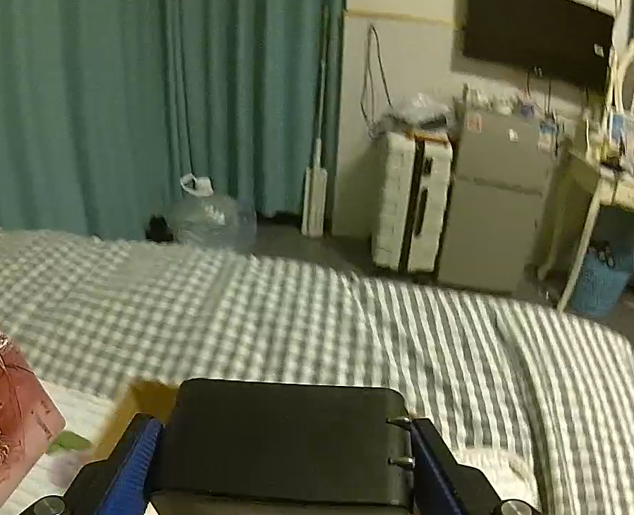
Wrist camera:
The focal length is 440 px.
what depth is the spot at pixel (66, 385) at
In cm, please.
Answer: About 39.7 cm
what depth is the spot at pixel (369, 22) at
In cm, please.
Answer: About 185.8 cm
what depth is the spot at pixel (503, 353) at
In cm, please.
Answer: About 48.6 cm
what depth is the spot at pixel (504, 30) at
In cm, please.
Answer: About 167.5 cm
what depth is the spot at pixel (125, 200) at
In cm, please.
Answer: About 193.5 cm
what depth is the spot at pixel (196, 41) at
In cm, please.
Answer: About 204.5 cm
